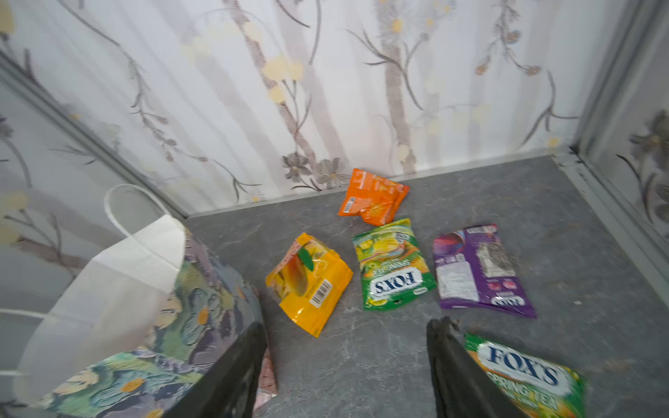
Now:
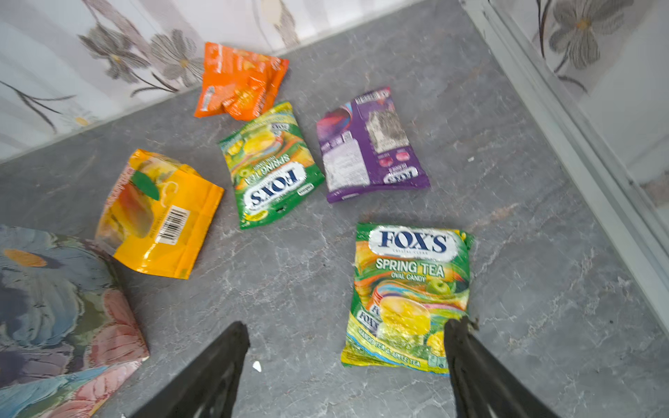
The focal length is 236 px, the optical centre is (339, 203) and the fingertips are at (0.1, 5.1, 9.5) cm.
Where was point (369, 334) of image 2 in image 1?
out of view
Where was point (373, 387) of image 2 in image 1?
out of view
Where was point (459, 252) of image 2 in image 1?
[572, 391]
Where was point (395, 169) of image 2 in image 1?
[502, 294]
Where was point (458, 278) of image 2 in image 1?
[571, 417]
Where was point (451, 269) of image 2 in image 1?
[564, 405]
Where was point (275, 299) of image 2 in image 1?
[385, 379]
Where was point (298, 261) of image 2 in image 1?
[408, 351]
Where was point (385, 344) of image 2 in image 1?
out of view
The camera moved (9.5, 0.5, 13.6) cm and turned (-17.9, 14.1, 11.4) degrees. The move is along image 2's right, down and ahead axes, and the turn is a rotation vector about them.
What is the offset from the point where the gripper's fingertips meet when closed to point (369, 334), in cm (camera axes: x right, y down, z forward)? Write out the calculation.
Same point in image 1: out of view, so can't triangulate
Depth ~ 25.3 cm
Right of the camera ~ 3.1 cm
Down from the camera ~ 13.1 cm
Offset = (right, down, depth) - fingertips = (3.1, 13.1, 25.3) - (0.1, 5.1, 9.5) = (3.0, 8.0, 15.8) cm
Between the fingers? no
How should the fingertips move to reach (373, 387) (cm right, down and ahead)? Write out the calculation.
Same point in image 1: out of view, so can't triangulate
Depth ~ 25.8 cm
Right of the camera ~ 3.7 cm
Down from the camera ~ 18.9 cm
Offset = (right, down, depth) - fingertips = (3.7, 18.9, 25.8) - (0.1, 5.1, 9.5) = (3.6, 13.8, 16.3) cm
Between the fingers? no
